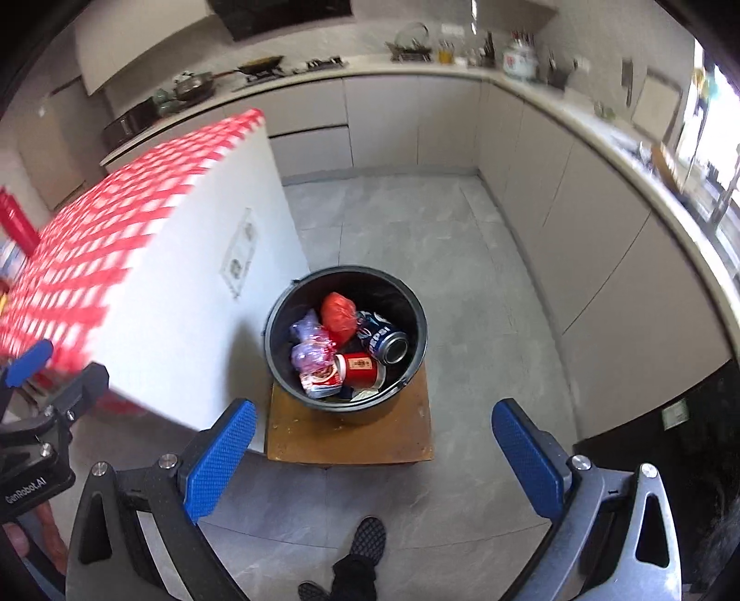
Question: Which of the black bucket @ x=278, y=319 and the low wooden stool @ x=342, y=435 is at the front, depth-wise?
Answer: the black bucket

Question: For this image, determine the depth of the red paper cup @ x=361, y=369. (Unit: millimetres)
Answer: ~476 mm

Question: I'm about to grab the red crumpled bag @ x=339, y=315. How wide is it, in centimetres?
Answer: ~6.7 cm

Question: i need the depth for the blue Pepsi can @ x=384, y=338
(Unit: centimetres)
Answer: ~44.9 cm

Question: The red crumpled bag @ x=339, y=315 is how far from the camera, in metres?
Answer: ~0.469 m

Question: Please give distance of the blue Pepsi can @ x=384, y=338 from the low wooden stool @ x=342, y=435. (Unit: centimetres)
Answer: ~25.2 cm

